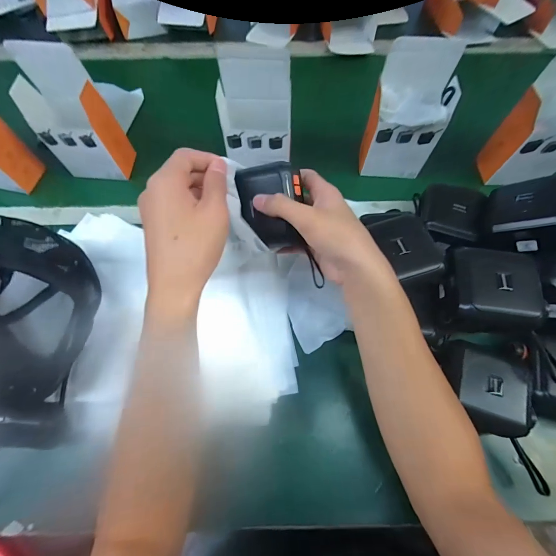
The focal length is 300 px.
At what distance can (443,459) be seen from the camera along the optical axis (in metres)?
0.270

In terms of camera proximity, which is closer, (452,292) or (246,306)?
(452,292)

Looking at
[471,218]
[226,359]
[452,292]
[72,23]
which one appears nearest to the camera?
[452,292]

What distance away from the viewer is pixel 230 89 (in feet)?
1.457

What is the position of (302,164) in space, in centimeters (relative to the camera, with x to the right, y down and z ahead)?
(5.9, -28.0, 74.6)

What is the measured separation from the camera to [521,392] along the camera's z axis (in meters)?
0.334

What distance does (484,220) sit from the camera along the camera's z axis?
0.430 meters

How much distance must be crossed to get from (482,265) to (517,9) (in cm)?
66.9

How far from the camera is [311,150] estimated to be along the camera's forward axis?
737 millimetres

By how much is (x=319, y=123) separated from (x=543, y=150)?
43.4 cm

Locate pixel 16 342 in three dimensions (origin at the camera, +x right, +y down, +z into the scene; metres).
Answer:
(-0.346, 0.085, 0.402)

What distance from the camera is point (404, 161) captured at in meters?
0.495

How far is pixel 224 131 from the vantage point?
47.9cm

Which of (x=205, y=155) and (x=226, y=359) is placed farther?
(x=226, y=359)

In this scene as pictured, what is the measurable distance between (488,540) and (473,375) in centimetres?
15.3

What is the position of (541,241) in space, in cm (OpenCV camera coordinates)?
(32.4, -4.5, 37.4)

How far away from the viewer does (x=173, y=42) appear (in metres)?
0.695

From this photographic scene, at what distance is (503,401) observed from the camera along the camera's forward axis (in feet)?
1.081

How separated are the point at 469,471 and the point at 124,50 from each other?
940 mm

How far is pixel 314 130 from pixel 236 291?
493 millimetres

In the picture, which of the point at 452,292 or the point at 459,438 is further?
the point at 452,292

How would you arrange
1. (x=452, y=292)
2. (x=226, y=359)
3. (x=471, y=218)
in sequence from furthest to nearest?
(x=471, y=218)
(x=226, y=359)
(x=452, y=292)

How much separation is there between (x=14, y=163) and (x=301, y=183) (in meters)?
0.475
